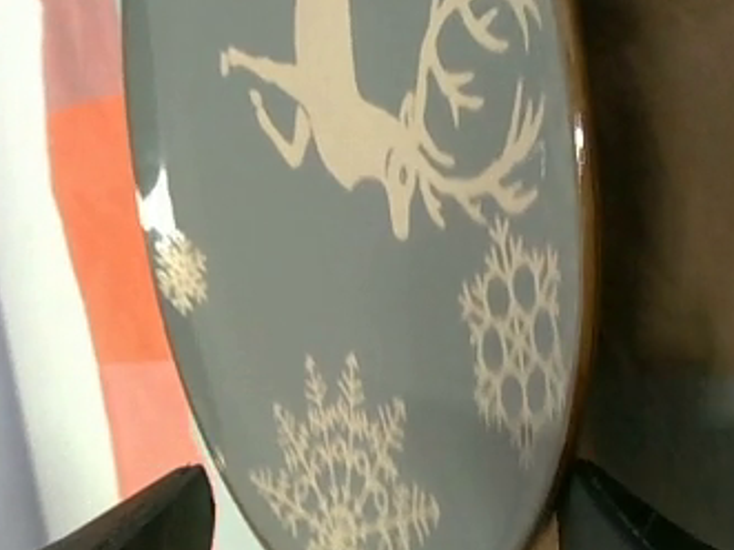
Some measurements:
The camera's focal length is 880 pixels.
> For this image, determine the depth of pixel 63,546. (in centimetres) Leave out the unit.
10
> what is distance between pixel 198,52 and pixel 515,446
(in centimetres) Leave out the unit.
16
> how far away is pixel 189,347 from pixel 194,158
(in centimetres) Leave out the unit.
6
> How far off is pixel 198,52 from whoever took this picture (centimetres)? Leave out the unit.
26
> Camera distance of pixel 641,65 (centimetres)? Leave out the unit.
13
> What's the depth to pixel 515,446 (centimetres)? Leave out the unit.
16
> Where along the depth axis is pixel 189,347, counting from the camera (centimetres)? Leave out the unit.
29
> I need to know: is pixel 697,29 nearer the camera than pixel 194,158 is?
Yes.
